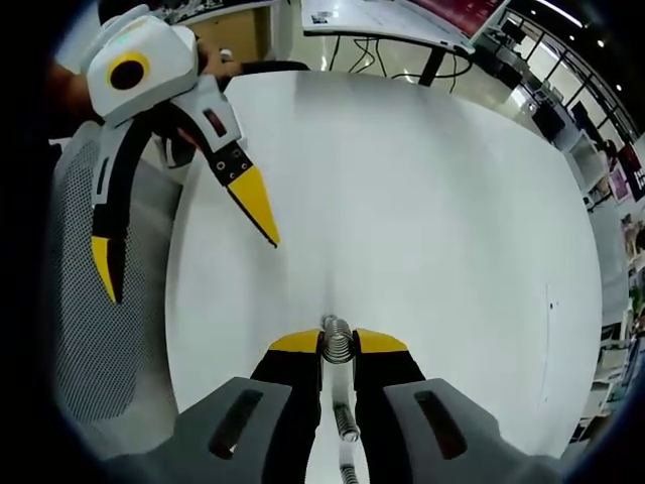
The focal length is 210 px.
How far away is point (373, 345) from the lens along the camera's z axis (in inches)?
3.43

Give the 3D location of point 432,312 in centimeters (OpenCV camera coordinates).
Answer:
(10.8, 7.6, 19.9)

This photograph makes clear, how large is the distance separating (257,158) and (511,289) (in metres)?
0.39

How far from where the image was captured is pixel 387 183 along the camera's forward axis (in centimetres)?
24.5

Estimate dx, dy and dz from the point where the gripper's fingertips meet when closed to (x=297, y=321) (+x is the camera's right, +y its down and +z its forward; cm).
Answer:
(-3.4, 1.4, 6.2)

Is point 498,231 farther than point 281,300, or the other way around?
point 498,231

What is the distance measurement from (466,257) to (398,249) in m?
0.09

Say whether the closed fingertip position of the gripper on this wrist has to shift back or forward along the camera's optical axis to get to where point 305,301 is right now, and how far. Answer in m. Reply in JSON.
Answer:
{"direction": "forward", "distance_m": 0.068}

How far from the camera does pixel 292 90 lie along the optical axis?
29.7cm

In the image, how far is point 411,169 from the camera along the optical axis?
25.6cm

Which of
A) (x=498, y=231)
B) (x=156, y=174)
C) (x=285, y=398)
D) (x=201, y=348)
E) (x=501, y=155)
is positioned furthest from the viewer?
(x=501, y=155)

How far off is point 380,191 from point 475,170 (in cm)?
18.4

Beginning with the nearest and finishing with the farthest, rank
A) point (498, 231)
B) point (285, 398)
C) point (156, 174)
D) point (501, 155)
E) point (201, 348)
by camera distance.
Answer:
point (285, 398), point (201, 348), point (156, 174), point (498, 231), point (501, 155)

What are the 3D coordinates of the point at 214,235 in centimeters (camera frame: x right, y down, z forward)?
(-12.5, -0.5, 20.7)

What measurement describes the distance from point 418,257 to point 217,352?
232 mm

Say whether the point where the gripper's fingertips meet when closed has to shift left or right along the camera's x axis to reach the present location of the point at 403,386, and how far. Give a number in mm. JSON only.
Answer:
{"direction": "right", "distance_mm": 19}

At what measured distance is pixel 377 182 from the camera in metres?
0.24

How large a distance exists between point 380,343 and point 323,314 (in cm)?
10.9

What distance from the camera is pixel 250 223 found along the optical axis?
0.21 meters

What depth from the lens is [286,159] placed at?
24.4 cm

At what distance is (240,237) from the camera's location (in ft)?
0.68

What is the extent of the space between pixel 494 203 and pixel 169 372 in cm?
48.9

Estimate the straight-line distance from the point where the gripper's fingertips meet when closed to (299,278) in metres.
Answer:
0.09

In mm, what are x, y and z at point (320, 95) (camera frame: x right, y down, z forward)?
(-15, -238, 295)

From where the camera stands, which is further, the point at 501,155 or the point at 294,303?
the point at 501,155

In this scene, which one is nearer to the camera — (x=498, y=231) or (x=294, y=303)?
(x=294, y=303)

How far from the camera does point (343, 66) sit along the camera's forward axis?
52.05 inches
